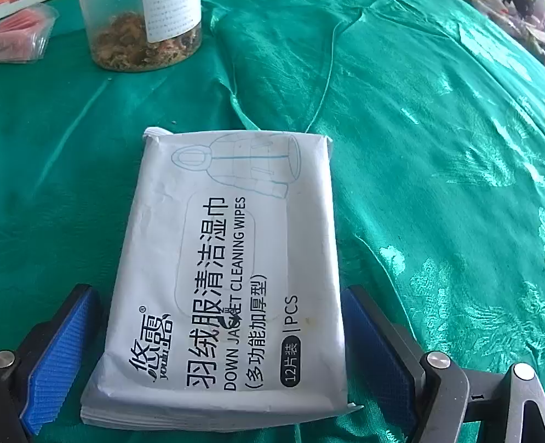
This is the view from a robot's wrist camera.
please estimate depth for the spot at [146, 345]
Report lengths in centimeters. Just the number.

8.4

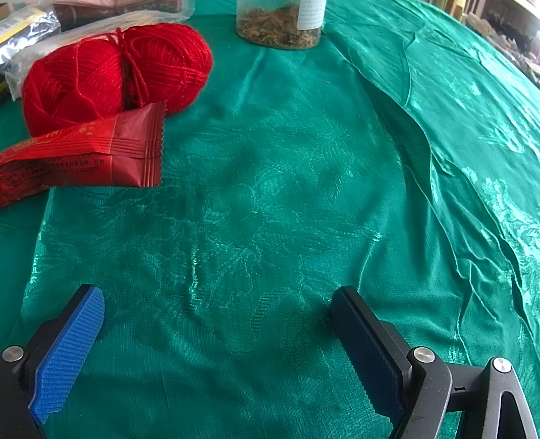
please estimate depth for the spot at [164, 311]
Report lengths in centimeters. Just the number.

10.9

